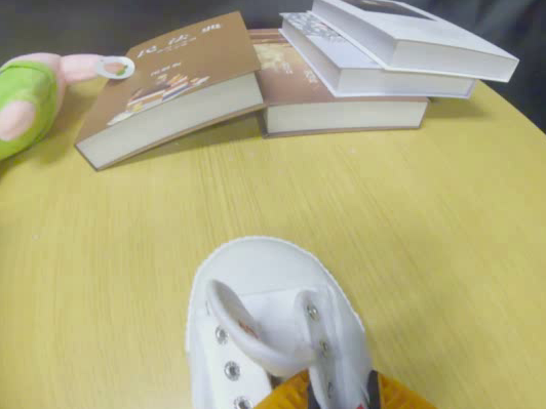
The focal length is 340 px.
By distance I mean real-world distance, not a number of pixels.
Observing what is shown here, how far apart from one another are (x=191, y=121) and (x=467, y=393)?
0.997 ft

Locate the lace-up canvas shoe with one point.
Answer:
[263, 316]

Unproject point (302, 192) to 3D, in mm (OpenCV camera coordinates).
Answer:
(22, -11, 256)

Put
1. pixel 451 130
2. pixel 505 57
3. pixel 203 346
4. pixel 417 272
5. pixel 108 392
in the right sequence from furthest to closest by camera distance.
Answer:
pixel 451 130
pixel 505 57
pixel 417 272
pixel 108 392
pixel 203 346

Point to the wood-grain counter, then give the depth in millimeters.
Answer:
[488, 245], 224 millimeters

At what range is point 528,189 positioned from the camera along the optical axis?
10.66 inches

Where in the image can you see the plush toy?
(10, 111)

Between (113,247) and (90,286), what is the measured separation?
0.036 meters

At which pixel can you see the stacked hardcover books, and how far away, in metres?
(395, 50), 0.247 metres

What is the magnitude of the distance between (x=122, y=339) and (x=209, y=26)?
42.8cm

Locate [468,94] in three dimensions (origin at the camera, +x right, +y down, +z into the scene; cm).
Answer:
(19.3, -14.1, 29.3)

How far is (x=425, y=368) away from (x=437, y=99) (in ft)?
1.152

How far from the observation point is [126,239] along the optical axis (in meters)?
0.227

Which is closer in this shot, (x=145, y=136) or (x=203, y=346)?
(x=203, y=346)

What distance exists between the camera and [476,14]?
561mm

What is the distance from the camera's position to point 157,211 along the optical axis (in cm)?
24.3

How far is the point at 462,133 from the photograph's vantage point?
1.051ft

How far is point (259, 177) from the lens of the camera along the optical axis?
0.869ft

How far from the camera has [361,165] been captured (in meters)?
0.278

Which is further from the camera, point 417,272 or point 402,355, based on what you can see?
point 417,272

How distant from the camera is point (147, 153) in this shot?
0.286 meters
